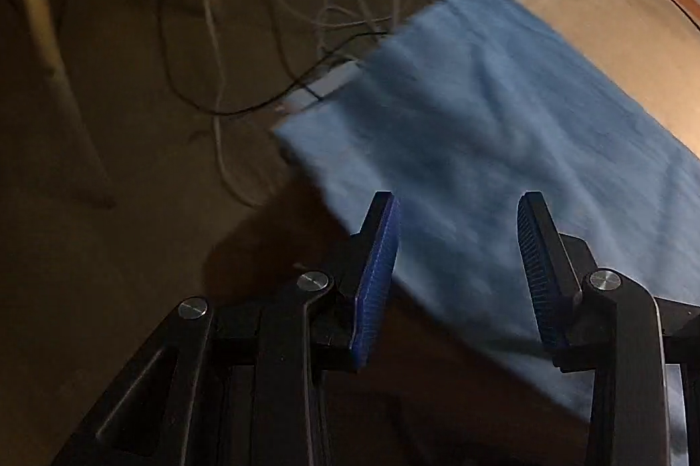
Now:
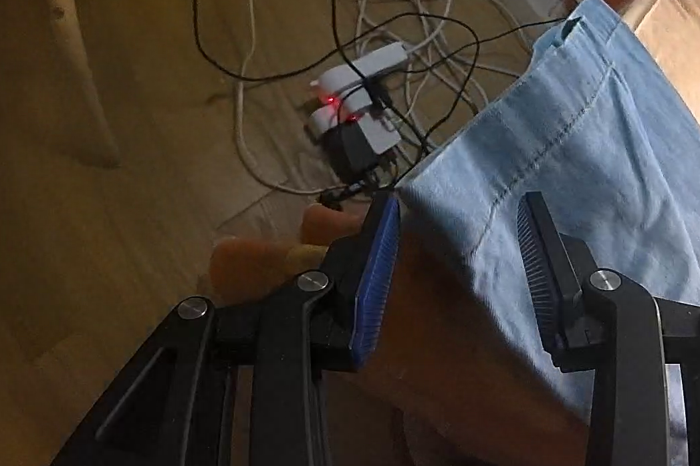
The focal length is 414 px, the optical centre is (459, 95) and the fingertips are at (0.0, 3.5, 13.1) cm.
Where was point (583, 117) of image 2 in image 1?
[431, 73]
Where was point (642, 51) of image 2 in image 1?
[534, 20]
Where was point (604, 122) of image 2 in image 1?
[459, 77]
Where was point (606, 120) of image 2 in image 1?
[461, 75]
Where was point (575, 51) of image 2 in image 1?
[431, 24]
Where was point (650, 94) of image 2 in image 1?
[542, 56]
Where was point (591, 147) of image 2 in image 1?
[447, 100]
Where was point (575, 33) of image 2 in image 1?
[436, 10]
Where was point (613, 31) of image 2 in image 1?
[498, 5]
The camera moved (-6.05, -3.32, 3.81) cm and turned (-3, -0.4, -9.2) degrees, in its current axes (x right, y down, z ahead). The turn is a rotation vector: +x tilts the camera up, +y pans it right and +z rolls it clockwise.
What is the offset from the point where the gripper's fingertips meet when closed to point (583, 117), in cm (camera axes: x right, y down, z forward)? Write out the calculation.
Match in image 1: (431, 73)
Lens distortion: small
Without the rotation = (431, 73) rotated by (3, 0.4, 9.2) degrees = (439, 47)
Parallax in x = 439 - 583 = -144 px
Pixels from centre = 439 - 459 = -20 px
Depth = (focal length * move right - pixels from centre * move ahead) / parallax = (414 * (-6.05) - (-20) * 3.81) / (-144) = (-2504.7 - (-76.2)) / (-144) = -2428.5 / (-144) = 16.9 cm
Right of the camera ~ 5.2 cm
Down from the camera ~ 0.9 cm
Offset = (right, down, depth) - fingertips = (5.2, 0.9, 16.9) - (0.0, 3.5, 13.1) = (5.2, -2.6, 3.8) cm
Between the fingers? no
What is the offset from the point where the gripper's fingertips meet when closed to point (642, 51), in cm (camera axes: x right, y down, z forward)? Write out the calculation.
Match in image 1: (534, 20)
Lens distortion: too large to triangulate
Depth ~ 27.5 cm
Right of the camera ~ 13.1 cm
Down from the camera ~ -3.2 cm
Offset = (right, down, depth) - fingertips = (13.1, -3.2, 27.5) - (0.0, 3.5, 13.1) = (13.1, -6.7, 14.4) cm
Between the fingers? no
